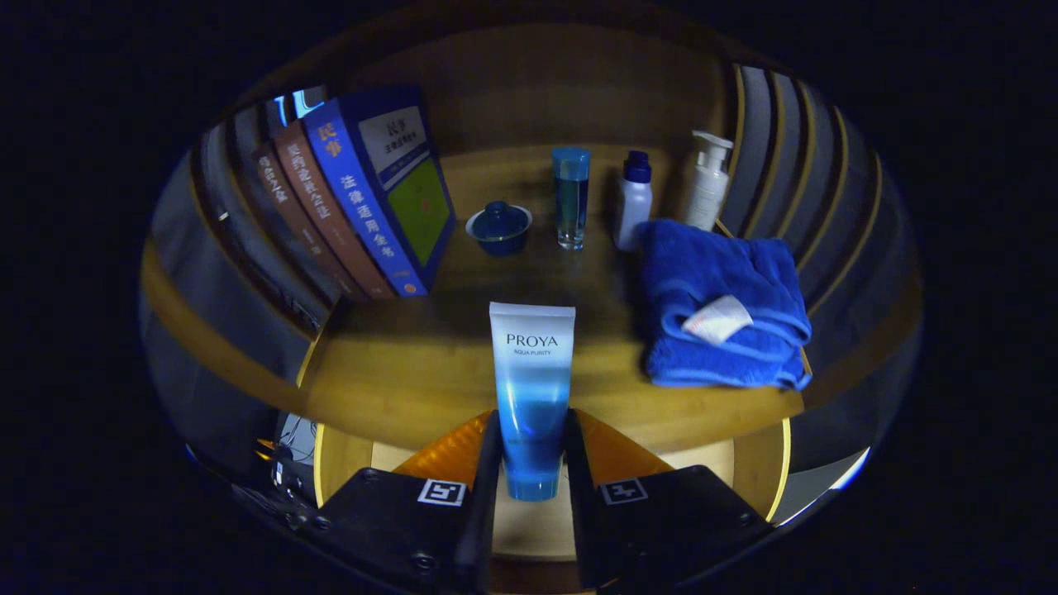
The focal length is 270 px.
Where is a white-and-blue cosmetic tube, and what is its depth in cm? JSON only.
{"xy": [531, 364], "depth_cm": 11.6}
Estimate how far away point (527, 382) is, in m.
0.117
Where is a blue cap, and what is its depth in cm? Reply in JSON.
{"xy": [637, 170], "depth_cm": 18.6}
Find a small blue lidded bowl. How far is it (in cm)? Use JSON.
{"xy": [498, 226], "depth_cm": 25.1}
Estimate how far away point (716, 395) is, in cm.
16.7
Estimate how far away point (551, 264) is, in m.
0.274
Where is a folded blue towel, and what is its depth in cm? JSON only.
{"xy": [718, 302], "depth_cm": 13.9}
